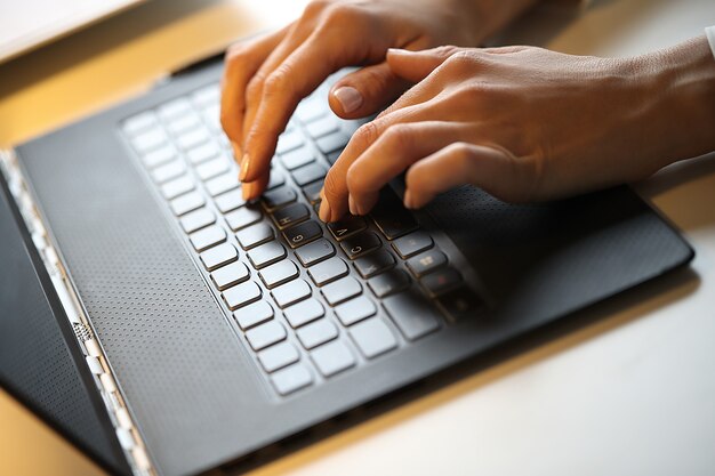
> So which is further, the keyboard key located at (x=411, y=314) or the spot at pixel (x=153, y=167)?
The spot at pixel (x=153, y=167)
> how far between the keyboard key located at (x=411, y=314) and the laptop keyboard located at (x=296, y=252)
Approx. 75 millimeters
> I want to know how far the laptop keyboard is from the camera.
Approx. 584 millimeters
